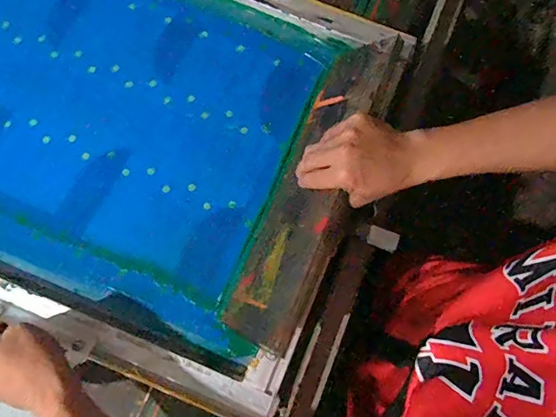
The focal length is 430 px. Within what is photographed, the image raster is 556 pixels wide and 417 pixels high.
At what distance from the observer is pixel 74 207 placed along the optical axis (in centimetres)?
56.1

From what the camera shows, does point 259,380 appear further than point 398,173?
Yes

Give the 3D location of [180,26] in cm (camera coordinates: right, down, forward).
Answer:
(-13.9, -26.2, 61.2)

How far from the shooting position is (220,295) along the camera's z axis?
52.4 cm

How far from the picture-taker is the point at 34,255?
1.776 ft

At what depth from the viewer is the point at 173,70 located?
1.967ft

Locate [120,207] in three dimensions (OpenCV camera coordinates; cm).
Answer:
(-19.7, -0.2, 55.9)

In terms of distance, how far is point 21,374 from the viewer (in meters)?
0.406

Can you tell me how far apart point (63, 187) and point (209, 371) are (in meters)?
0.298

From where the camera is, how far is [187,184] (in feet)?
1.831

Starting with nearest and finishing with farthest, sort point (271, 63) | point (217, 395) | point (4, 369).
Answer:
point (4, 369) → point (217, 395) → point (271, 63)

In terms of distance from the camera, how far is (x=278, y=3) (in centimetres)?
59.1

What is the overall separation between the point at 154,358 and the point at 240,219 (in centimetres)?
18.3

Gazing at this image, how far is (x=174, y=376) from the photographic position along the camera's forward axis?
0.480 metres

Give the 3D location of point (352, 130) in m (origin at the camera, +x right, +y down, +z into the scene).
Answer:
(0.076, -0.081, 0.428)

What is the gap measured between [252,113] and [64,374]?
0.364m

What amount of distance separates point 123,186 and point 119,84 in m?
0.145

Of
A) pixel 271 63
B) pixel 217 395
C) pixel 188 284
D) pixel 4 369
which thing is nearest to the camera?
pixel 4 369

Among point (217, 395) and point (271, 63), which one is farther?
point (271, 63)

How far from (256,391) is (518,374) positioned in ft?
0.891

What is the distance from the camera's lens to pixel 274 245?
0.488 meters

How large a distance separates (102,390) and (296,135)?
377mm

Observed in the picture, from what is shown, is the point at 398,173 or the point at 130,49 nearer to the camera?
the point at 398,173
